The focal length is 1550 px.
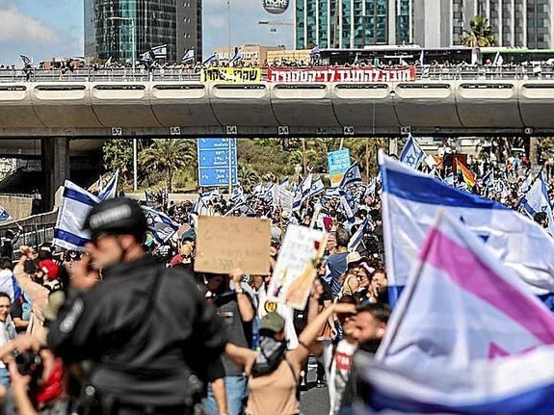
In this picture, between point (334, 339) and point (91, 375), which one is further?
point (334, 339)

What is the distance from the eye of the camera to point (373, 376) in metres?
4.62

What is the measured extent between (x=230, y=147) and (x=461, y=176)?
12.1 m

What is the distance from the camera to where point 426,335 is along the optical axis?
527cm

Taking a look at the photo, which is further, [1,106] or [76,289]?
[1,106]

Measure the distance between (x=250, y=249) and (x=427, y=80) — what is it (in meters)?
46.6

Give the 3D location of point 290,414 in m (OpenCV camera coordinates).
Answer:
(0.08, 1.16, 8.70)

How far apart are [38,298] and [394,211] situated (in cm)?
315

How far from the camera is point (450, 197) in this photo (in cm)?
869

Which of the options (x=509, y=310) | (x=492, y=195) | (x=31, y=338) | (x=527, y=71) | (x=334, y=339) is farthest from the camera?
(x=527, y=71)

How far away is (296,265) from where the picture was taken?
33.7 feet

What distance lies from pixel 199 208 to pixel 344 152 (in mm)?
6038

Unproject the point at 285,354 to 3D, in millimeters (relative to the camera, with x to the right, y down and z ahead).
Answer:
(50, 855, 9022)

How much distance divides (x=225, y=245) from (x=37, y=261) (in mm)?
4349

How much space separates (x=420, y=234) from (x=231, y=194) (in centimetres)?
4444

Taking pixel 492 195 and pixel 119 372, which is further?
pixel 492 195

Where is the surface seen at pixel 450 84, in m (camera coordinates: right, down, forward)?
(6.23, -4.43, 55.74)

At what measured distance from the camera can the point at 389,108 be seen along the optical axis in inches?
2245

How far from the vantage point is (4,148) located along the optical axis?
7423 centimetres

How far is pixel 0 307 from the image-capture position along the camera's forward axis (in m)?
10.2

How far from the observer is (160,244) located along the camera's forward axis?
23.3 metres

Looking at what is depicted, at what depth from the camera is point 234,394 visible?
10.3m

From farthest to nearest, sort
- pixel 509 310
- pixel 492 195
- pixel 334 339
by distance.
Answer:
pixel 492 195 > pixel 334 339 > pixel 509 310
